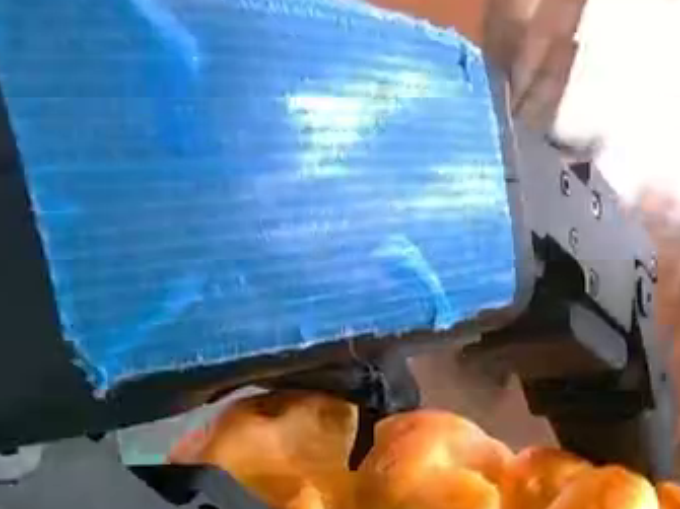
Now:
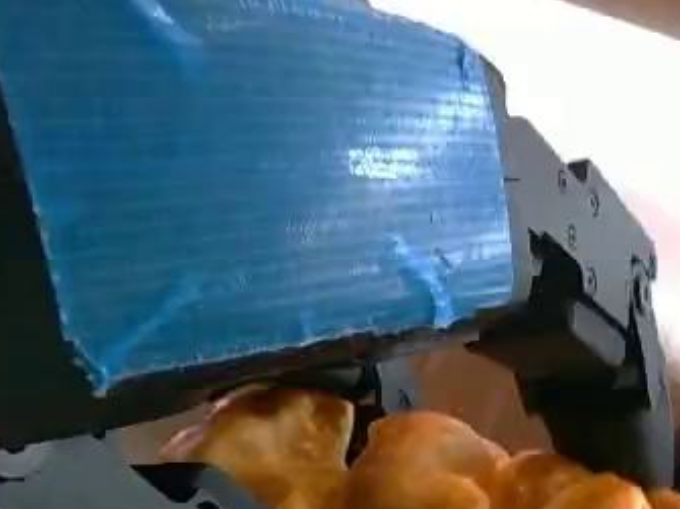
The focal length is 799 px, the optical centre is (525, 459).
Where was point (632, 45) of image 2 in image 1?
out of view
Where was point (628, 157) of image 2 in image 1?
out of view
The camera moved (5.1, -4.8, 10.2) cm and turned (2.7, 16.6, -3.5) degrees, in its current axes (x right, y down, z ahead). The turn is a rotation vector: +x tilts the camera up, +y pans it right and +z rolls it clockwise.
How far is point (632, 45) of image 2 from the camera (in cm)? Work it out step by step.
Same point in image 1: out of view, so can't triangulate
Depth ≈ 189.9 cm
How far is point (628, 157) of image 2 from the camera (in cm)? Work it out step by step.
Same point in image 1: out of view, so can't triangulate
Depth ≈ 198.6 cm
